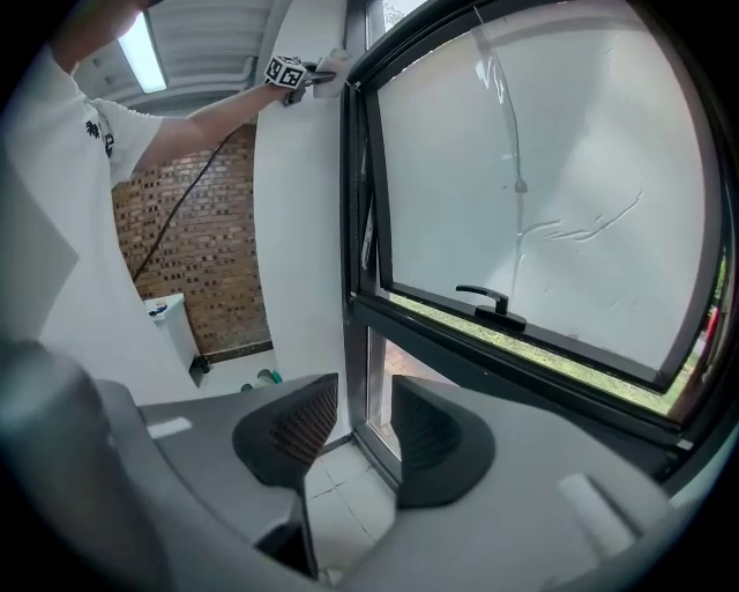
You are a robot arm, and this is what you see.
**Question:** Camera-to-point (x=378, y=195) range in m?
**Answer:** 0.503 m

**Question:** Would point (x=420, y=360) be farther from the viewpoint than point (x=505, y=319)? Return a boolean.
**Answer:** true

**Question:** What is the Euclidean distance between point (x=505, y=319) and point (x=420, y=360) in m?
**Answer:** 0.195 m

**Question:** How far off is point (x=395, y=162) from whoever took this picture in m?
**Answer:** 0.465 m

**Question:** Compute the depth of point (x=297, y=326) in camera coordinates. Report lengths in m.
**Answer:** 0.571 m

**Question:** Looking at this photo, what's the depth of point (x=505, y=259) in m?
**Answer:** 0.295 m

